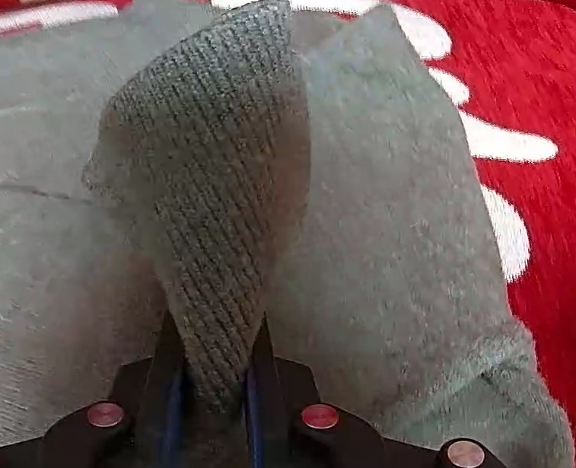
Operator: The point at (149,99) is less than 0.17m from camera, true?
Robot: Yes
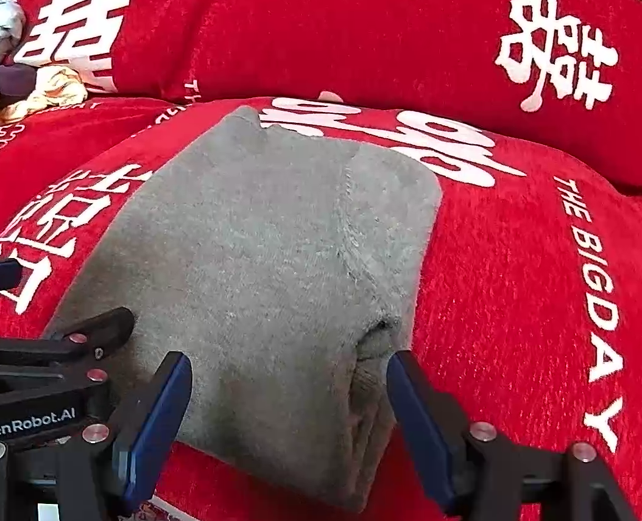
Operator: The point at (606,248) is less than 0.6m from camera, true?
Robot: Yes
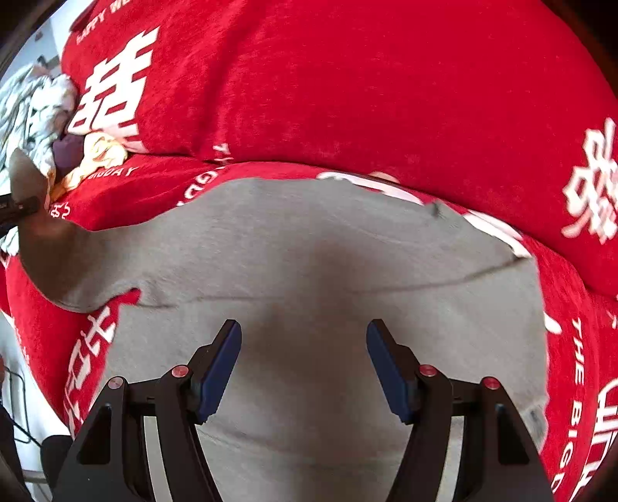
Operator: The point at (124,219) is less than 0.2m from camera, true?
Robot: No
